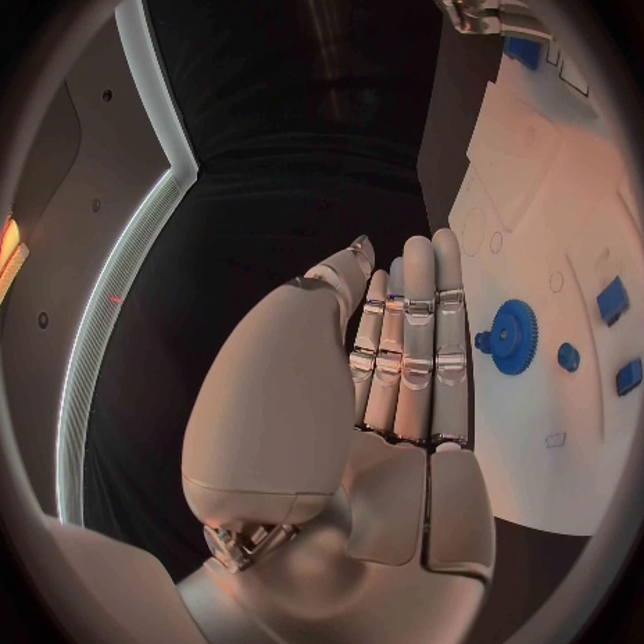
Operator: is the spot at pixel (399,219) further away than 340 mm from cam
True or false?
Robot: true
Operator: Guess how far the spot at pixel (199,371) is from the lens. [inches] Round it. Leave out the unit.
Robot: 25
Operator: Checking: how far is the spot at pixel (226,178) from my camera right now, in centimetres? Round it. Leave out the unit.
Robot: 101
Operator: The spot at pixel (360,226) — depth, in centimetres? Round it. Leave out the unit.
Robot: 70
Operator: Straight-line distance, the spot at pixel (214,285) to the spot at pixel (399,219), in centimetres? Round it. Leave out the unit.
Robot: 82
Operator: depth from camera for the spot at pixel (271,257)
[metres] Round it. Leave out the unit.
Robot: 0.73
